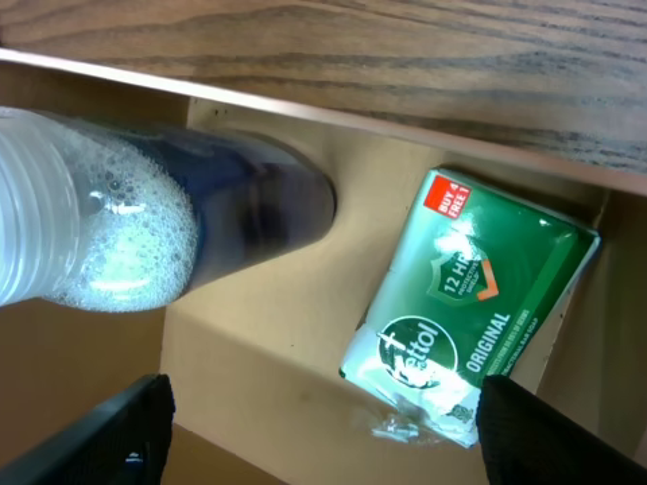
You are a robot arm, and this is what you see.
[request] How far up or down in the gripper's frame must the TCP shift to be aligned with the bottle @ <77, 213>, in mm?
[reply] Up by 39 millimeters
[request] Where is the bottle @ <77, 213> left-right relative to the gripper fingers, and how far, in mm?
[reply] Left by 50 millimeters
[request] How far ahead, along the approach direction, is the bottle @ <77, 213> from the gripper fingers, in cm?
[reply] Approx. 1.3 centimeters
